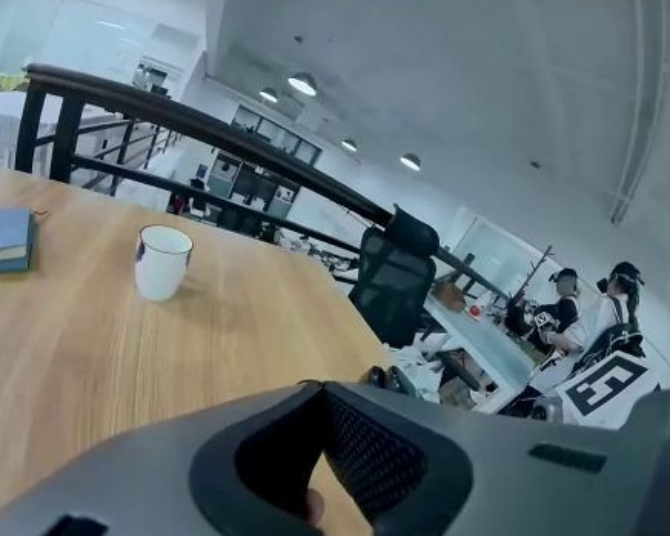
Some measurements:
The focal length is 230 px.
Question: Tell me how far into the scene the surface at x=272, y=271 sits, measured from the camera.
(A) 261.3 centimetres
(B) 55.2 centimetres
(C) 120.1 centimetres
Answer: B

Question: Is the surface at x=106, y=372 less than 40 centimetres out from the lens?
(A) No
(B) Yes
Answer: B

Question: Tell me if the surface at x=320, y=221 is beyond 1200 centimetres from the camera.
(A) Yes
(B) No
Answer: B

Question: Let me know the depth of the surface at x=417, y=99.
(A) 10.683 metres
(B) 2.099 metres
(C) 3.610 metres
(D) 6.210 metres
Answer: C

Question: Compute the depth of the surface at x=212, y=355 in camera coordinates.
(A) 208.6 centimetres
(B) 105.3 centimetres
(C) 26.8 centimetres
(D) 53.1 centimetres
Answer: C

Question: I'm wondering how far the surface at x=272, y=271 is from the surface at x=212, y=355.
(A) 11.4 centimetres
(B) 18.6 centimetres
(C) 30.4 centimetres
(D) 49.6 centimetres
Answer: C

